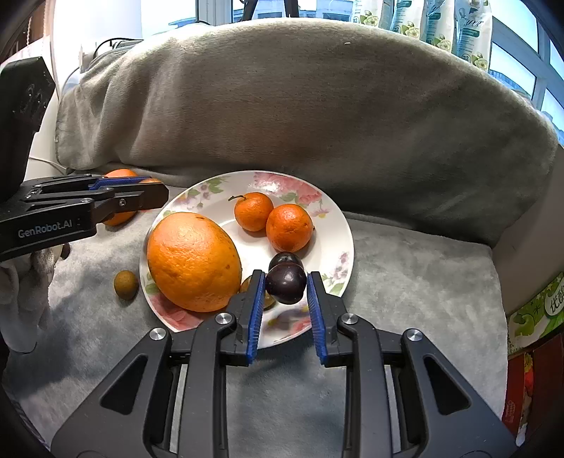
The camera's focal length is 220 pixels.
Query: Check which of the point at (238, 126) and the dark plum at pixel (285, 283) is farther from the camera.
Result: The point at (238, 126)
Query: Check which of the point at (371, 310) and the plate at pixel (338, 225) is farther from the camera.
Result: The plate at pixel (338, 225)
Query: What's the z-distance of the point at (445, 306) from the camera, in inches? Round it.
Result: 6 in
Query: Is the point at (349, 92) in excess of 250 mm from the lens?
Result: No
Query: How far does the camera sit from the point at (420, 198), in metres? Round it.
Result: 0.19 m
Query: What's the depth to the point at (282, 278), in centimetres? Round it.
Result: 12 cm
